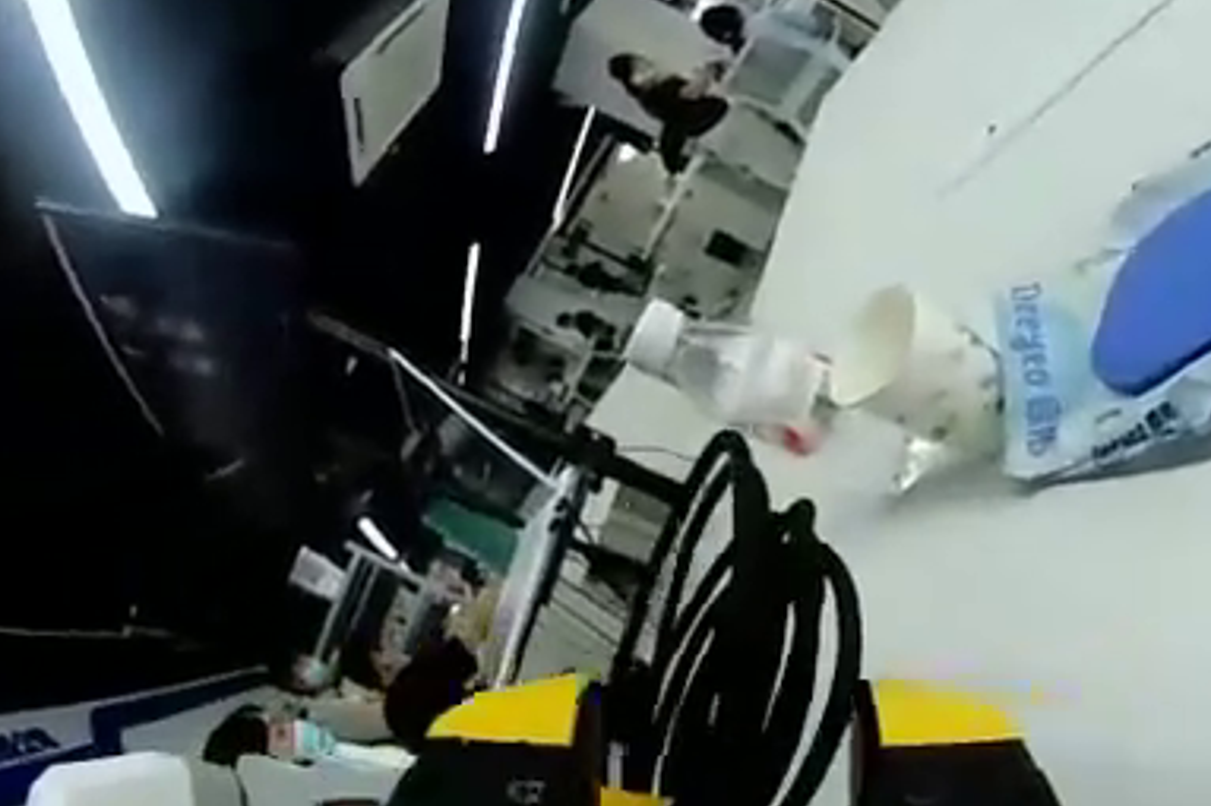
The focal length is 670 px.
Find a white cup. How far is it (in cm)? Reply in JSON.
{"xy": [912, 368], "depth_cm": 27.7}
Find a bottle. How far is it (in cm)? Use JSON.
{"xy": [757, 384], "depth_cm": 34.1}
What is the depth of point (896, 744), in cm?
8.2
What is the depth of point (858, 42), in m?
2.843
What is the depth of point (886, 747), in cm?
8.1
